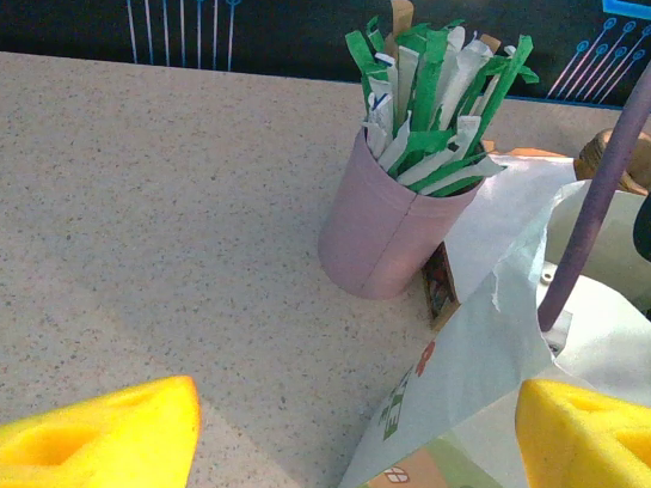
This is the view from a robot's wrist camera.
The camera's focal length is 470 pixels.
If you read the photo like a line of English text, does the bag at (436, 453) come before or after the middle? Answer: after
Ignoring the half of the frame that the part of the bag at (436, 453) is missing from, which half remains to look at, right or left? Answer: right
